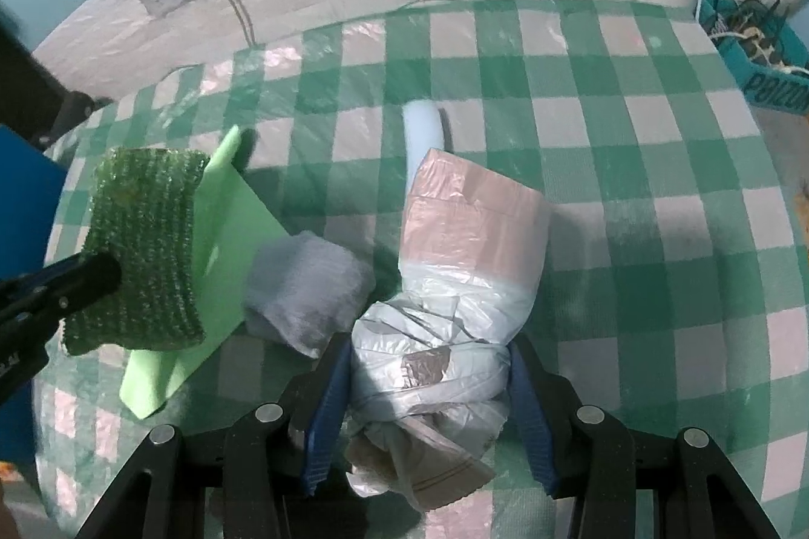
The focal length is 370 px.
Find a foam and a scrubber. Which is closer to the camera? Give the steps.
Foam: at (422, 130), depth ≈ 19.4 cm
Scrubber: at (142, 245), depth ≈ 14.0 cm
Compare the depths: 14.0 < 19.4
Closer: scrubber
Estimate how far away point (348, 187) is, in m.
0.204
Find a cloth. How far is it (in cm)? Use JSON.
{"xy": [305, 287], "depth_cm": 15.1}
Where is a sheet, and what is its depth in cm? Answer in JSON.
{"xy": [229, 245], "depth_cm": 20.2}
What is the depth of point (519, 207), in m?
0.118
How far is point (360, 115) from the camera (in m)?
0.214
